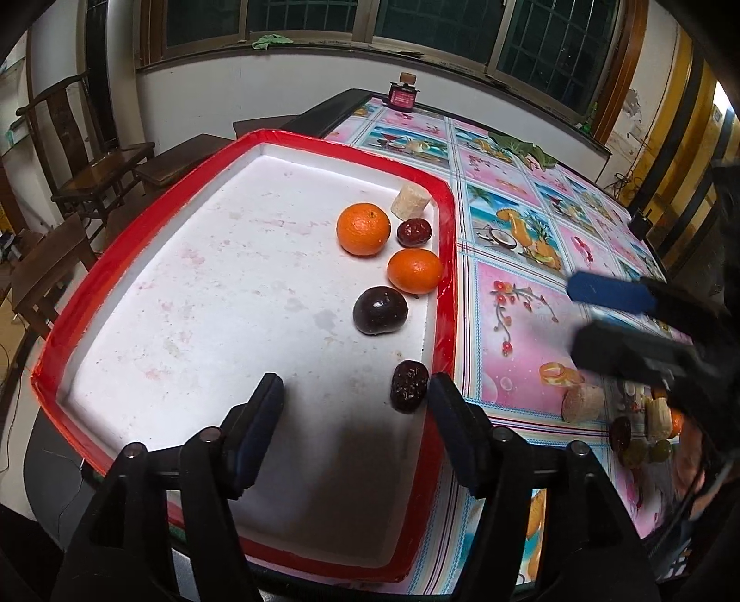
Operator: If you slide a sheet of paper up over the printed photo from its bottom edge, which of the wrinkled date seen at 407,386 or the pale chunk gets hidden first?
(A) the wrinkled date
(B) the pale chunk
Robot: A
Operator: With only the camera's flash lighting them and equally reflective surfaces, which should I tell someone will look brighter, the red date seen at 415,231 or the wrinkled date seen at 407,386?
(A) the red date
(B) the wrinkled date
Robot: B
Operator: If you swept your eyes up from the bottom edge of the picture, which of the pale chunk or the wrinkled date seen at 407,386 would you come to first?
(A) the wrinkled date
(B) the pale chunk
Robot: A
